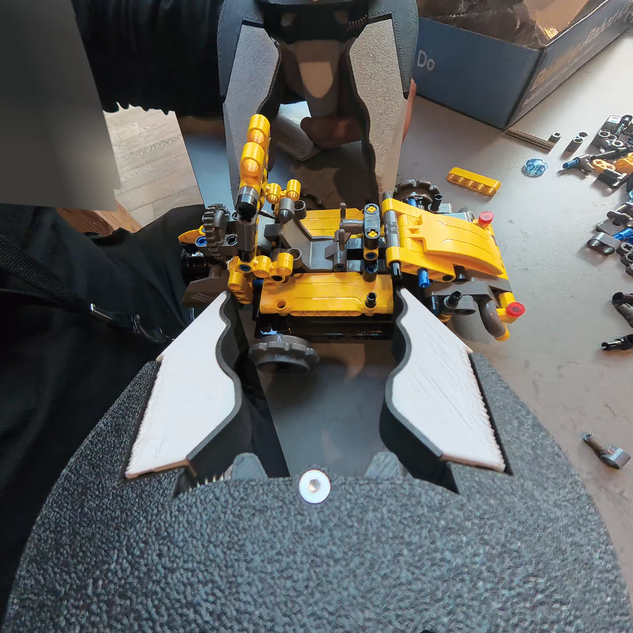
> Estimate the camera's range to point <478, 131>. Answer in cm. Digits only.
24.2
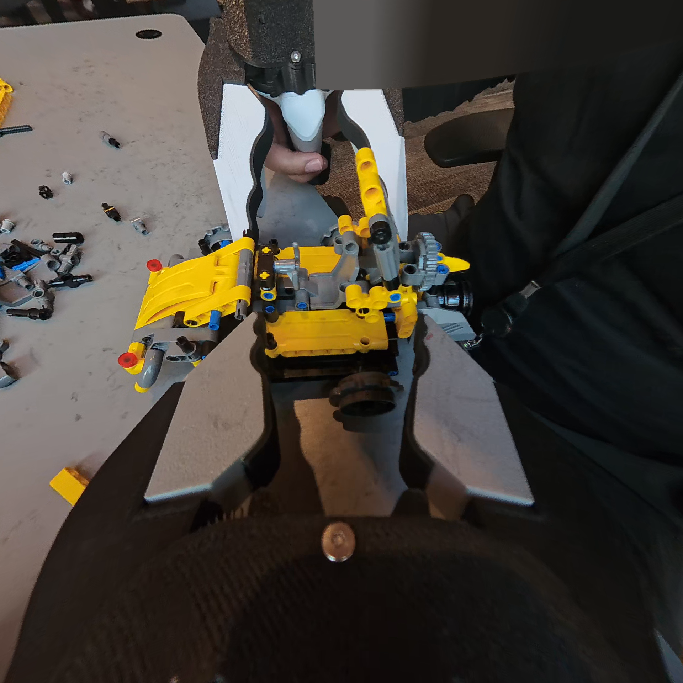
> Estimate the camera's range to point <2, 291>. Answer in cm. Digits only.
19.3
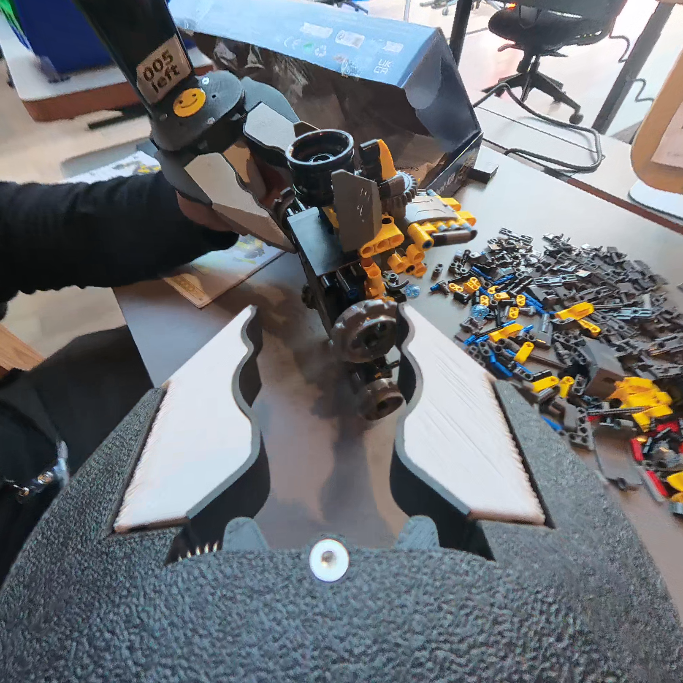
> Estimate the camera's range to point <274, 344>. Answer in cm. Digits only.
32.1
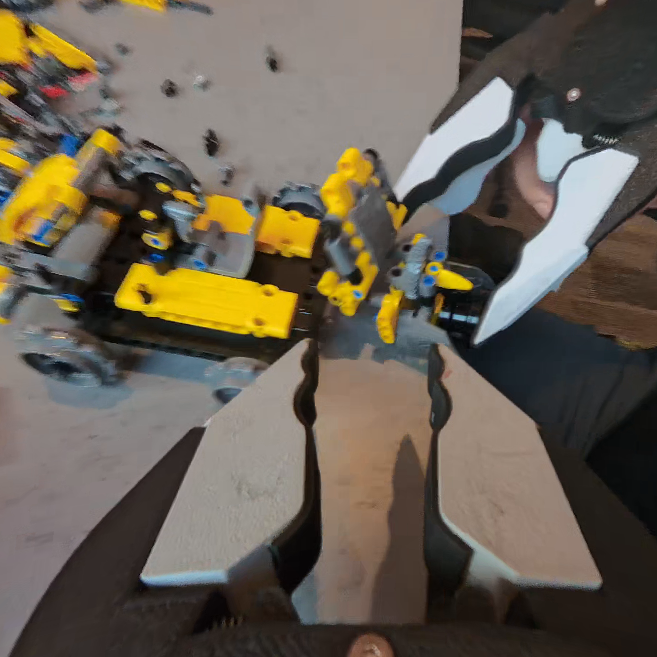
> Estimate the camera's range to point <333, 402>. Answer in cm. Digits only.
20.2
